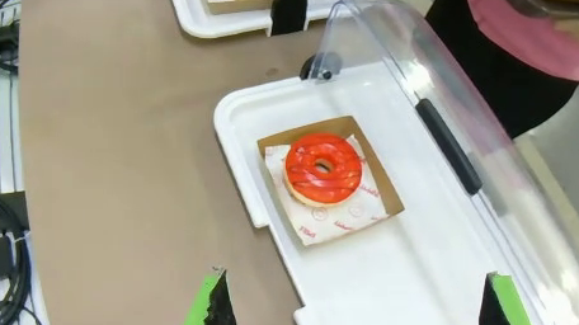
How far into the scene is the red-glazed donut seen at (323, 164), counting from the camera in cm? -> 53 centimetres
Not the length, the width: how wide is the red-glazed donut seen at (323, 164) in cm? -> 9 centimetres
